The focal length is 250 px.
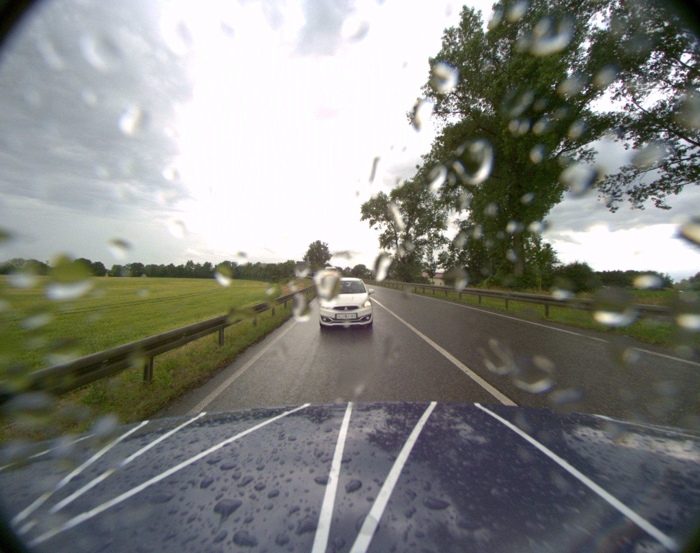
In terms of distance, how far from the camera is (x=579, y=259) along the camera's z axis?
127ft

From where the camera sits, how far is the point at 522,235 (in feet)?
78.3

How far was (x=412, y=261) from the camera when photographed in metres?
53.3

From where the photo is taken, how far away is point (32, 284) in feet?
165

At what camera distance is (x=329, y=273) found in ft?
176

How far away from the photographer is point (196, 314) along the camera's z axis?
1916cm

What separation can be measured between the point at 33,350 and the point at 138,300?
2409 centimetres

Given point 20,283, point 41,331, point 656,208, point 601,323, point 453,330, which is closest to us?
point 453,330

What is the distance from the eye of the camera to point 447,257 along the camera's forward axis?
2189 inches

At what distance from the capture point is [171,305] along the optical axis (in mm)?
25679

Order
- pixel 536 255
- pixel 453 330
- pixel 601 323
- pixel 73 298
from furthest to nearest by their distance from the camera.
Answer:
1. pixel 73 298
2. pixel 536 255
3. pixel 601 323
4. pixel 453 330

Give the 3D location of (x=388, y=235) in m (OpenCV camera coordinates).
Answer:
(8.44, -9.91, 56.16)

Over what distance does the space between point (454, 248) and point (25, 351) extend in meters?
56.5

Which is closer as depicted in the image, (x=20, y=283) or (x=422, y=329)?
(x=422, y=329)

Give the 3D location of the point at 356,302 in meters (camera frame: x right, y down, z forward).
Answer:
(0.16, 0.70, 7.63)

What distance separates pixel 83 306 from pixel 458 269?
172ft

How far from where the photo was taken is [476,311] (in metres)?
10.4

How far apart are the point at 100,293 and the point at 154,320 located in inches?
1303

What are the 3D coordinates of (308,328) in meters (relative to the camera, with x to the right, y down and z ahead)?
(-1.39, 1.60, 7.95)

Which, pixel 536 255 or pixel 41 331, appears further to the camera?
pixel 536 255

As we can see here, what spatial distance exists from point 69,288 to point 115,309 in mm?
41683

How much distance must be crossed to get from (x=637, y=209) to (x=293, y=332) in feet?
98.8

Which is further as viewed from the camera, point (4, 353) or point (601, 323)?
point (4, 353)
